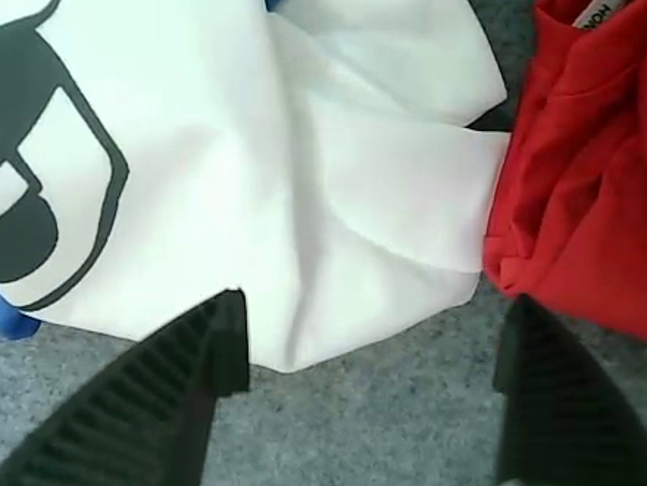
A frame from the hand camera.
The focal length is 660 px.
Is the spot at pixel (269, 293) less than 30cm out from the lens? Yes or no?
Yes.
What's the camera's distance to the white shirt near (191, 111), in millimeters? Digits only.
156
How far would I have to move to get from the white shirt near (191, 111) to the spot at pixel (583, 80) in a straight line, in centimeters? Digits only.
10.8
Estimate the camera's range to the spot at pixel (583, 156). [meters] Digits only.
0.203
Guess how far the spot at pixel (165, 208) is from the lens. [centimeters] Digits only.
16.9
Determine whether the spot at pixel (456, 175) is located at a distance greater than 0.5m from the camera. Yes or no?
No.
